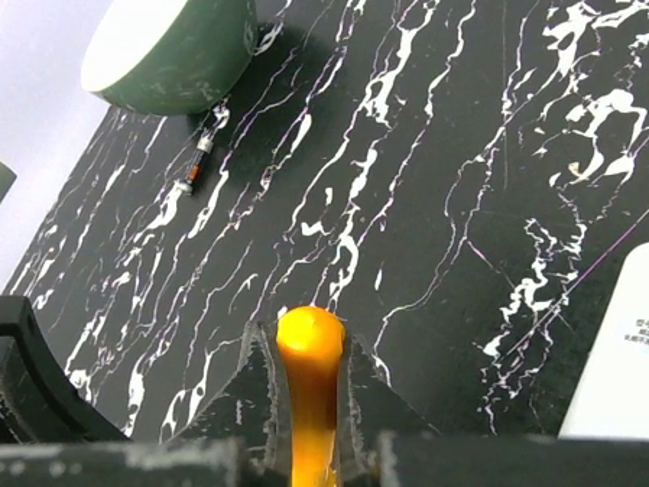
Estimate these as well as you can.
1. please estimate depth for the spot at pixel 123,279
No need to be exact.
0.42 meters
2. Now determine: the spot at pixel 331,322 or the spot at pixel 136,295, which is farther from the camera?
the spot at pixel 136,295
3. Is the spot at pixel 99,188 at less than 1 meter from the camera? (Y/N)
Y
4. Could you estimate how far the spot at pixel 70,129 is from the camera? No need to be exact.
0.62 meters
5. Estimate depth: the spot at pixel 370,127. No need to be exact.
0.31 meters
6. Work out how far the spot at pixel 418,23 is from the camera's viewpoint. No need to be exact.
0.33 meters
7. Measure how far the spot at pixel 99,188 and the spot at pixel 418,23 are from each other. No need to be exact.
0.34 meters
